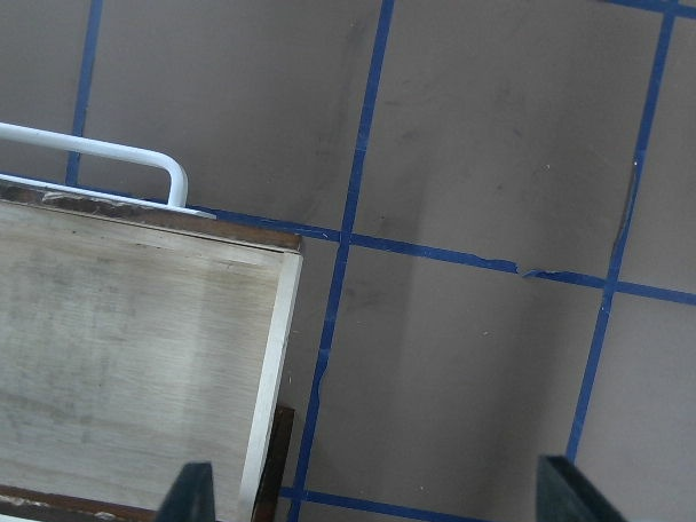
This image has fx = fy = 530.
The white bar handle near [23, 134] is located 11 in from the end effector's fingertips.
